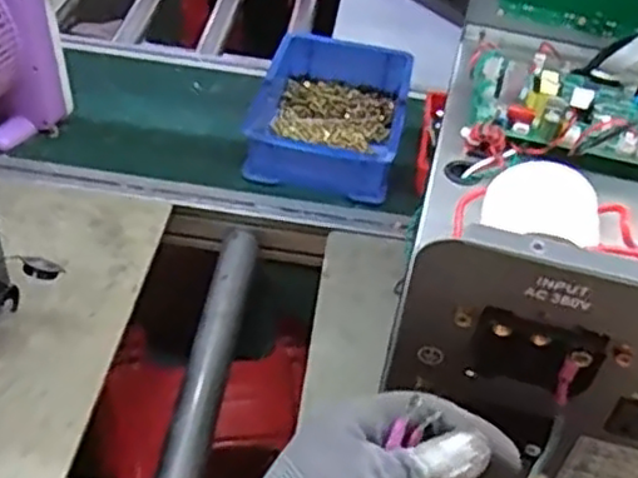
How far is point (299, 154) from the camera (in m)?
1.119
